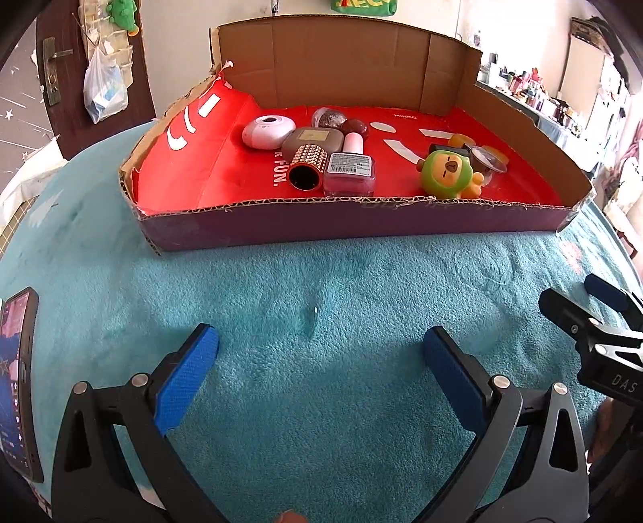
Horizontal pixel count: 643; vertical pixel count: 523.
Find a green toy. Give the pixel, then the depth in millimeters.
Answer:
(447, 173), 151 millimeters

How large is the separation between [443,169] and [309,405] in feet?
0.545

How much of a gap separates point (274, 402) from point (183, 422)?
4.4 cm

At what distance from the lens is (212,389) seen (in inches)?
3.59

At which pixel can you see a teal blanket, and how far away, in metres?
(322, 382), 0.097 metres

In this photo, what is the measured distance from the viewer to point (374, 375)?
0.100 metres

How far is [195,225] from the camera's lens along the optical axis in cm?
11.4

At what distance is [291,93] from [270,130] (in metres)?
0.143

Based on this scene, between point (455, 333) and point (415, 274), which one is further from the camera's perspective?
point (415, 274)

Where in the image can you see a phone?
(18, 382)

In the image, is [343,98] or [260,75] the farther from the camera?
[343,98]

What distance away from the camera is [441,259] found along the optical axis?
0.465ft

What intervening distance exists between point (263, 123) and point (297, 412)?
0.220 metres

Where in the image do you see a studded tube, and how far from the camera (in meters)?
[308, 167], 0.159 meters

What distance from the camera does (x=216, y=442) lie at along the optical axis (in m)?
0.076

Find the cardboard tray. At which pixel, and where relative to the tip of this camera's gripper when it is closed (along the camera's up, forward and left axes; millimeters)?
(354,231), offset (49, 8, -20)

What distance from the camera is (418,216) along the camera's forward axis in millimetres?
125

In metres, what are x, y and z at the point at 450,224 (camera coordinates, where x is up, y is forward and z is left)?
(0.020, 0.139, -0.082)

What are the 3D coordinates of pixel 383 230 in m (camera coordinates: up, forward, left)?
(0.016, 0.141, -0.038)

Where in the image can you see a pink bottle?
(351, 174)

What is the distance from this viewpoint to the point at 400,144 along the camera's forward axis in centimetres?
23.0

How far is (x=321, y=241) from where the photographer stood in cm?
14.6
